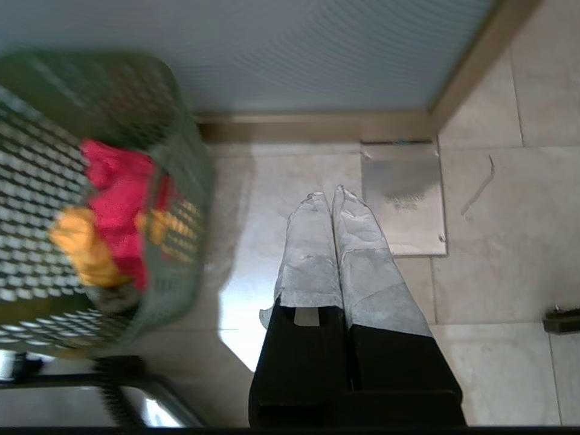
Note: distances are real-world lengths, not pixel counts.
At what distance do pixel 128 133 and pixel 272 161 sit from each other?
26.9 cm

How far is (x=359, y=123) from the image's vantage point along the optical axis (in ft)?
2.288

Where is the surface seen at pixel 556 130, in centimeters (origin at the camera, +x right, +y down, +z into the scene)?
(53.5, -17.4, 76.6)

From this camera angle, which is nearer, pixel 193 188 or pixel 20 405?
pixel 20 405

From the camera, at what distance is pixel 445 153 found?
0.754m

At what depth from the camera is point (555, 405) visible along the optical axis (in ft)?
2.290

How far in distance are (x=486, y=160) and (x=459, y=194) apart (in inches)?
3.47

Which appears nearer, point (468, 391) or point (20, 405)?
point (20, 405)

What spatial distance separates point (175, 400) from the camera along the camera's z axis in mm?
524

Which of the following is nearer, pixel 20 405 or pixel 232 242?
pixel 20 405

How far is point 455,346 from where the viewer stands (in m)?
0.714

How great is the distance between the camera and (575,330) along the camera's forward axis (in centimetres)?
60.9

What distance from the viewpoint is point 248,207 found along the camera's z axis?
0.770 metres

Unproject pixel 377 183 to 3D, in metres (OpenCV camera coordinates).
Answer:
(0.168, -0.067, 0.755)

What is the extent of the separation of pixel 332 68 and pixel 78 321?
551 mm

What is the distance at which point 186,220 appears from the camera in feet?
2.053

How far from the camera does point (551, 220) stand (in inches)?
28.88

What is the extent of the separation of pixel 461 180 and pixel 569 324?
0.301 m

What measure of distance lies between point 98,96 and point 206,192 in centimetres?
23.5

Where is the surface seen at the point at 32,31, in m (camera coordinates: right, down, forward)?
(-0.306, -0.221, 0.465)

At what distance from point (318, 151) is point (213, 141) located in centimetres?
20.9
